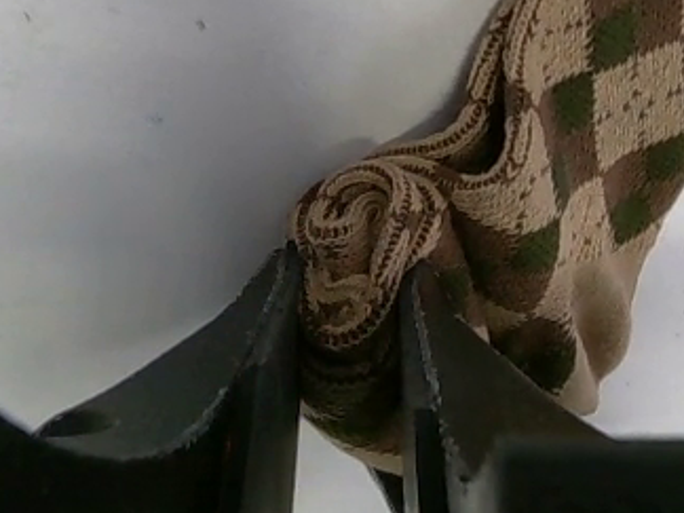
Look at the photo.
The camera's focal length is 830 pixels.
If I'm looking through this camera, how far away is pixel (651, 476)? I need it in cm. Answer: 3.4
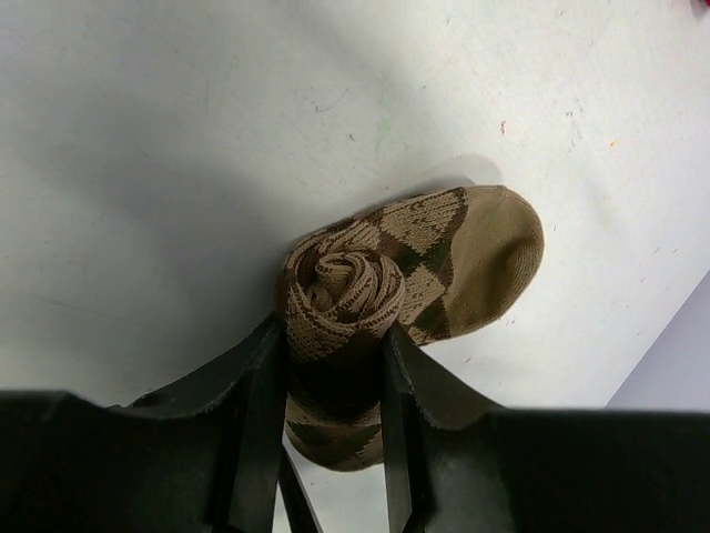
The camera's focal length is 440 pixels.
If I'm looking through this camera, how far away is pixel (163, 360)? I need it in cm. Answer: 13.8
